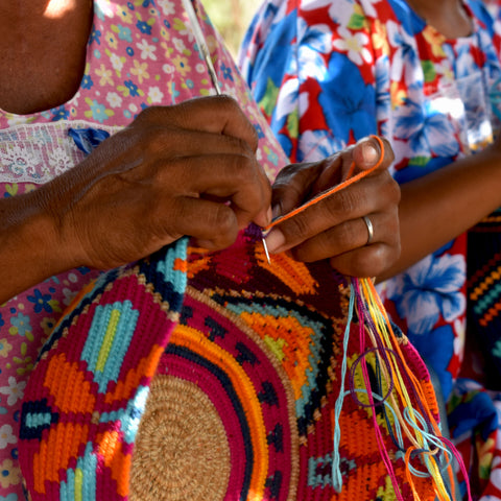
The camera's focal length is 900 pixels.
Distance of the silver ring on finger from the lens in inches? 25.5 in.
What is the longest dimension of the silver ring on finger in inches? 0.7 in.
